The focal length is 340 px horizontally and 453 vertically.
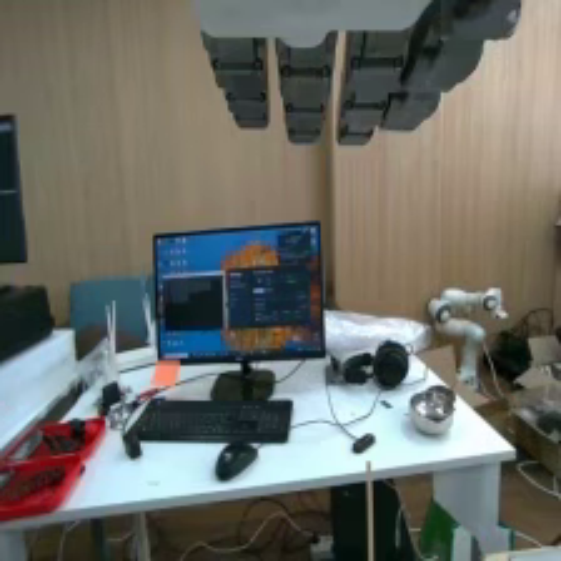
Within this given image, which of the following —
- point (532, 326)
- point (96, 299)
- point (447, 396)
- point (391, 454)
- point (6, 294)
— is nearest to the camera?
point (391, 454)

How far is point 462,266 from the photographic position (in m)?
2.70

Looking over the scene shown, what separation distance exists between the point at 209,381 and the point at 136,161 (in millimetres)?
1976

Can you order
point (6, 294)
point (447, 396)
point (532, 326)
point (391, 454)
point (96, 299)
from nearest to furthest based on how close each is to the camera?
point (391, 454)
point (447, 396)
point (6, 294)
point (96, 299)
point (532, 326)

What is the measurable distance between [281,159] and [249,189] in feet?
1.02

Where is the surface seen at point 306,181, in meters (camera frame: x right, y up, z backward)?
(0.178, 0.585, -2.730)

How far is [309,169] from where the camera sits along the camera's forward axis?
2.72 metres

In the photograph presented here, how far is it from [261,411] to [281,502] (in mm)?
1015

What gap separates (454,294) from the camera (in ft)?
8.20

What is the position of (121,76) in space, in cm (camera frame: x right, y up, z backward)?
(-123.2, 115.6, -257.4)

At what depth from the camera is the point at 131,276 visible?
2.54m

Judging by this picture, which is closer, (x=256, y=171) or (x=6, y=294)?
(x=6, y=294)

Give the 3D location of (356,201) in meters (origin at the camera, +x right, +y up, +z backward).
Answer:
(0.523, 0.423, -2.481)

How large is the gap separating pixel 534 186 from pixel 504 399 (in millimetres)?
1599

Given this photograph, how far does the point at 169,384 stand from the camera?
1055 millimetres

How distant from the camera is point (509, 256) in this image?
9.043ft

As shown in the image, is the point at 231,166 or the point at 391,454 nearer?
the point at 391,454

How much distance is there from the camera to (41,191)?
260.8 centimetres

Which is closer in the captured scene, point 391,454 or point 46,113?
point 391,454

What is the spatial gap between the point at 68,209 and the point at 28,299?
1.80 metres

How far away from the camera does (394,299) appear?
2603 millimetres

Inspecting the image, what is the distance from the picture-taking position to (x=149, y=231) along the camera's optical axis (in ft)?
8.92

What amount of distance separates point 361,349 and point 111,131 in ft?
7.83
